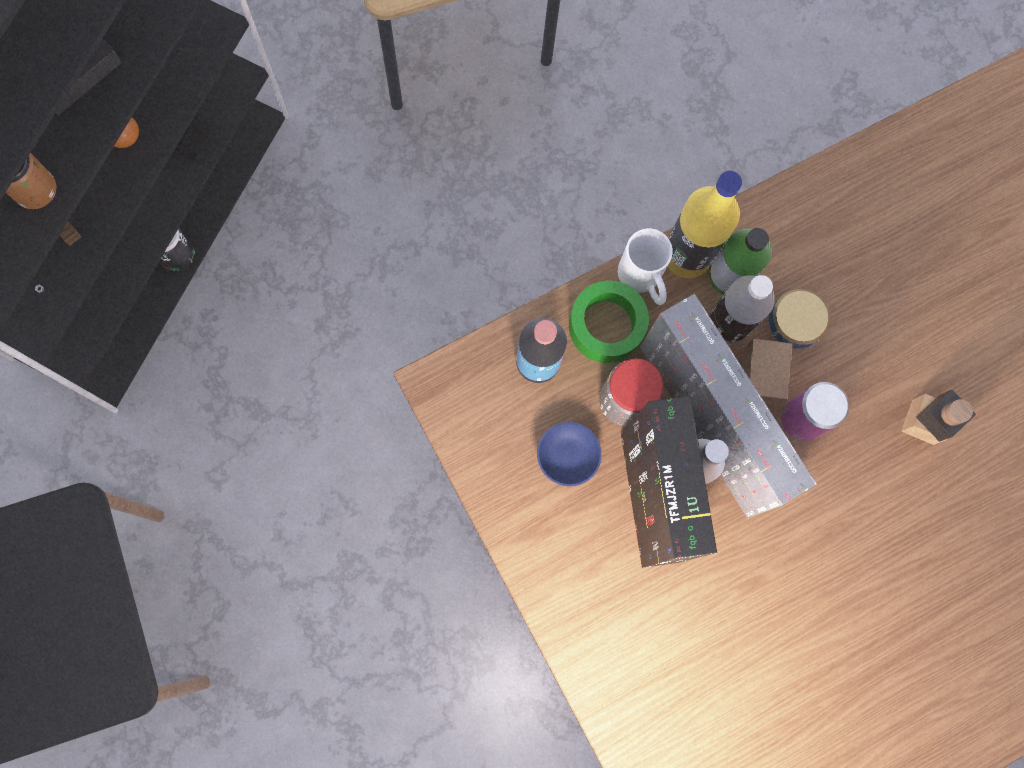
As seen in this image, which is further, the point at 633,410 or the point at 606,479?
the point at 606,479

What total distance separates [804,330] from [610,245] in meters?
1.075

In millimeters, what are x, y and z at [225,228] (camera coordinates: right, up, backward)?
(-672, 365, -2719)

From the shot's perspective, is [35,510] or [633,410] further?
[35,510]

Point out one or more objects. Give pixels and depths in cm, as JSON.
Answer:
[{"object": "box", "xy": [768, 369], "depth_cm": 167.1}, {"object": "bottle", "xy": [743, 307], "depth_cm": 159.1}]

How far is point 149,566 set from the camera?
2.562m

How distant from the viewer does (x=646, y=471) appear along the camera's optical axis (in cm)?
152.0

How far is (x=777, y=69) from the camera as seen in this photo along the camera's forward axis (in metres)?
2.841

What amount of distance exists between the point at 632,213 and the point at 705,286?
3.386ft

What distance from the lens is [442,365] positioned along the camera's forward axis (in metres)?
1.721

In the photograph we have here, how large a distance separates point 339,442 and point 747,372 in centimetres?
120.2

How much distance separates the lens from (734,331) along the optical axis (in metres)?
1.672

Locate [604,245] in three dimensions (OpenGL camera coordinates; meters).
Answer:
(0.218, 0.327, -2.739)

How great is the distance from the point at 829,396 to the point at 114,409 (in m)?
1.665

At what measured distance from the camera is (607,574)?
166.9 cm

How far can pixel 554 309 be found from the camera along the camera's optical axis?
1.743 meters

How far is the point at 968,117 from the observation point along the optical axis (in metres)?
1.825

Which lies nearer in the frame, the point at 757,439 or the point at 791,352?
the point at 757,439
